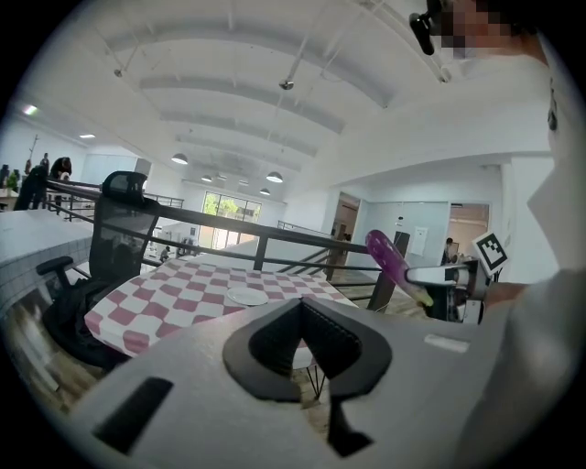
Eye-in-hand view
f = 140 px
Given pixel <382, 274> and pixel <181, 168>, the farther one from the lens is pixel <181, 168>.
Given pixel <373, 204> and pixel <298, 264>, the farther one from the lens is pixel <373, 204>.
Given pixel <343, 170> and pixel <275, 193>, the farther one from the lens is pixel <275, 193>.
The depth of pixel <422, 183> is 2.3 metres.
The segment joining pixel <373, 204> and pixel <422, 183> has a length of 2.0 metres.
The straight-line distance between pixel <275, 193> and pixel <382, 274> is 5.6 metres.
